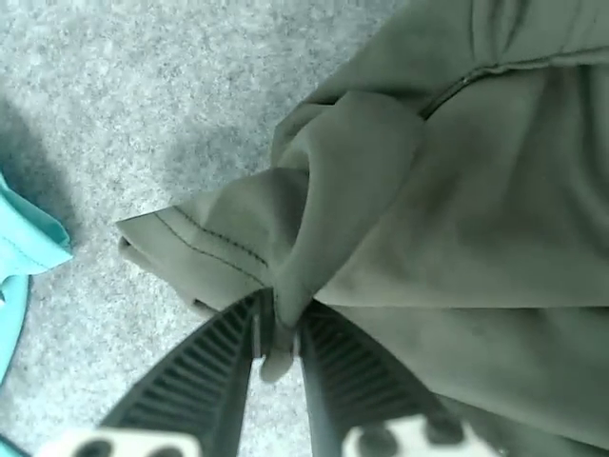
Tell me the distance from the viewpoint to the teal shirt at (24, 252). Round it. roughly 14 centimetres
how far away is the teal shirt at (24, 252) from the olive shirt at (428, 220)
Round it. roughly 13 centimetres
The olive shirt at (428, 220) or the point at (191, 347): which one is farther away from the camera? the olive shirt at (428, 220)
